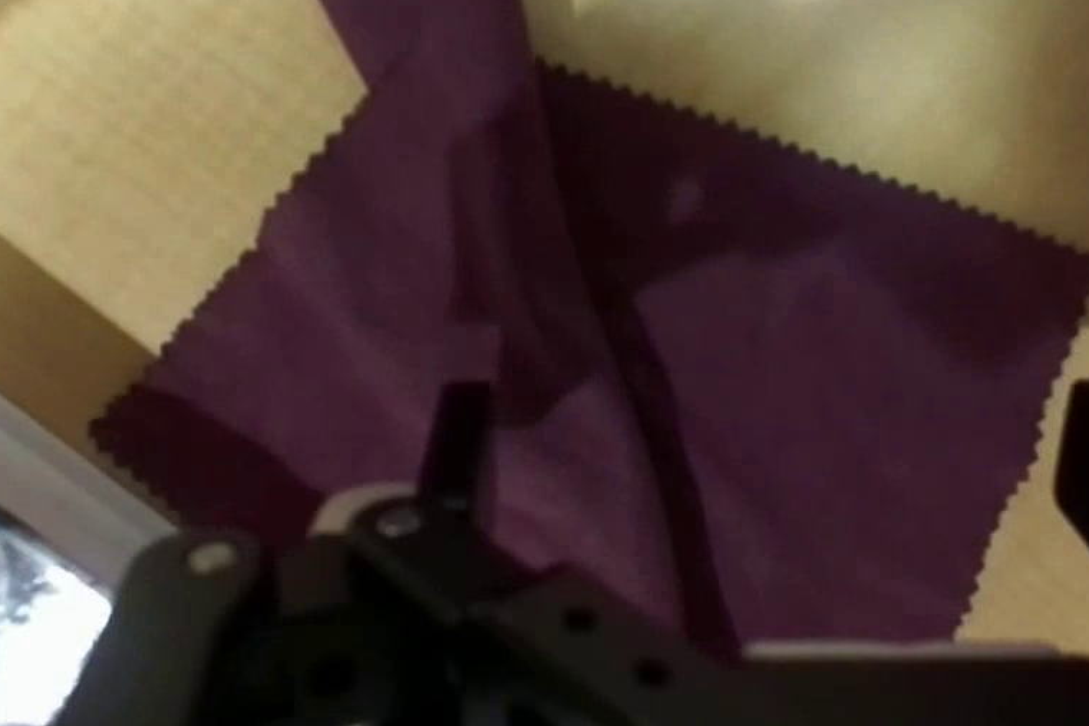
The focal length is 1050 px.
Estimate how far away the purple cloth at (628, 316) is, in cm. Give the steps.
Actual span: about 14.2 cm
Edge pixels: (290, 189), (1027, 466)
Span in pixels = sqrt((1027 - 290)^2 + (466 - 189)^2) = 787 px
Depth = focal length * actual span / span in pixels = 1050 * 14.2 / 787 = 18.9 cm
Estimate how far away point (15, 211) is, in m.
0.171
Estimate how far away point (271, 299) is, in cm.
17.7
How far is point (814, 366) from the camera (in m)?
0.189
